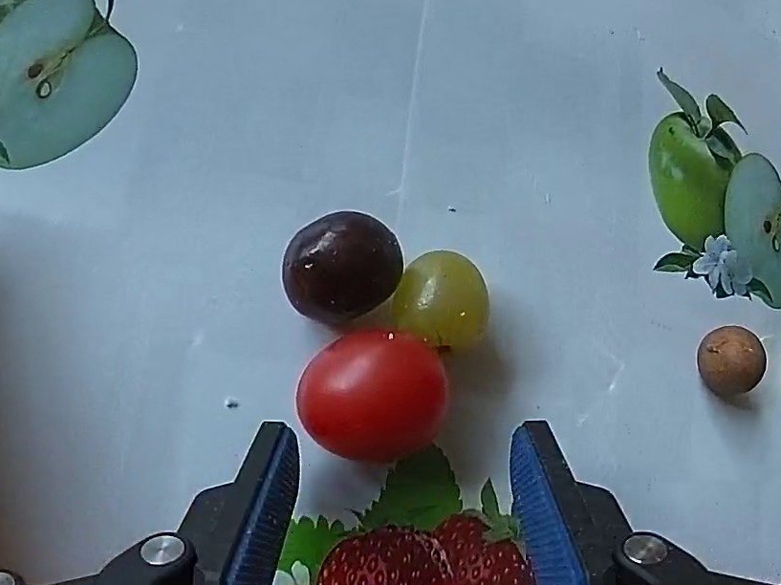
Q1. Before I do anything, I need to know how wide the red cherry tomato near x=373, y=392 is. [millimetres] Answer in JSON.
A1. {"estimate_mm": 32}

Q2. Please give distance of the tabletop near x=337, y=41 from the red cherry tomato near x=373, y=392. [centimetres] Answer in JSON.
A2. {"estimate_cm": 10.5}

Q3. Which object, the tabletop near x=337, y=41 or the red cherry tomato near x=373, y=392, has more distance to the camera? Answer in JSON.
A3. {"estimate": "tabletop"}

